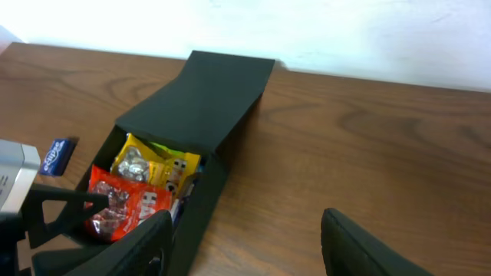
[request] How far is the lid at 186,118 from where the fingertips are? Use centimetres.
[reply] about 34.0 centimeters
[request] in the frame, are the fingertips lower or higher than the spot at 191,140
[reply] lower
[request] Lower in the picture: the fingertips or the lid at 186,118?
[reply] the fingertips
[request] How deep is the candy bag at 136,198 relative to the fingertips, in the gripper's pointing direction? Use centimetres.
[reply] about 21.0 centimeters
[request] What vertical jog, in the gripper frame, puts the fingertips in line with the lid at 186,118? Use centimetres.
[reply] 7.3 centimeters down
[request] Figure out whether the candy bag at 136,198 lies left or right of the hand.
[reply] left
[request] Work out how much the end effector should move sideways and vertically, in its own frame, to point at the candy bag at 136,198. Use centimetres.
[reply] 15.2 centimeters to the left and 15.5 centimeters down
